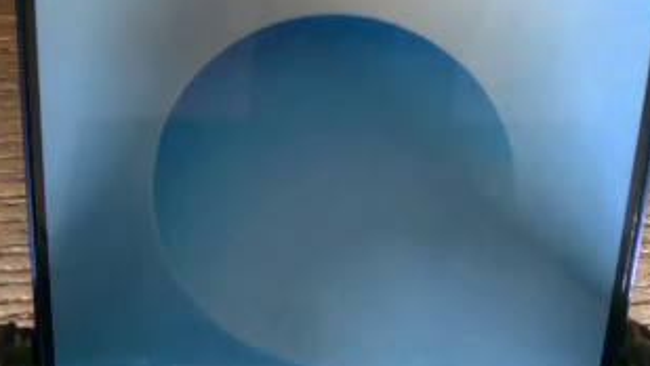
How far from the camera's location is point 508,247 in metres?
0.08

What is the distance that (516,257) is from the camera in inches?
3.27

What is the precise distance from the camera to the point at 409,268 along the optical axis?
3.26 inches

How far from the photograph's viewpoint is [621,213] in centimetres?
8.2

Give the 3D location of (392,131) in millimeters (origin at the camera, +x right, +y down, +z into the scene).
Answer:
(8, -6, 77)

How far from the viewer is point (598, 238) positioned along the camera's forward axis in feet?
0.27

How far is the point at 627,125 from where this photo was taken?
79 mm

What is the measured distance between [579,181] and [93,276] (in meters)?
0.06

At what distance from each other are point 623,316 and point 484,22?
0.04 m

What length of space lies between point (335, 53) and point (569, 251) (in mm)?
37

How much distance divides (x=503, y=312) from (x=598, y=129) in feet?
0.08

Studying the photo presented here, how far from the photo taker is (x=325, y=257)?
8.2 centimetres

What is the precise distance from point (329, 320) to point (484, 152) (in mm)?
28

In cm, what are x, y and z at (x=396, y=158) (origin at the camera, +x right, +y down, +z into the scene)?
(0.8, -0.3, 7.9)

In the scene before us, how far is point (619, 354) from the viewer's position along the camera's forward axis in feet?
0.29

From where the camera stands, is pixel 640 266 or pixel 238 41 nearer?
pixel 238 41

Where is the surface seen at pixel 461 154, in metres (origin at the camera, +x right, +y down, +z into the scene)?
(0.016, -0.003, 0.079)

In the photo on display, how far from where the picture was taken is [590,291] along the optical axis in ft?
0.28

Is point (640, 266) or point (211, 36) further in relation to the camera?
point (640, 266)
